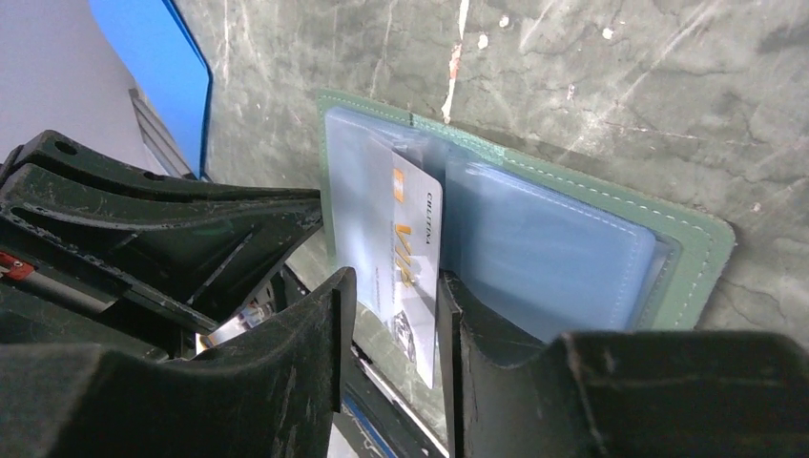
Question: How far does the TCP still need to travel forward to reach the level of the white VIP credit card at 412,239, in centimetres?
Answer: 1.1 cm

Question: How far does the TCP still need to travel forward to reach the level of the bright blue sheet at 153,57?
A. 42.9 cm B. 26.3 cm
Answer: B

Question: Right or left: which way to slide the gripper toward the bright blue sheet at 153,57?
A. left B. right
Answer: A

Question: Tell me the sideways distance I'd have to cover to line up with the white VIP credit card at 412,239. Measure in centimetres.
Answer: 0.6 cm right

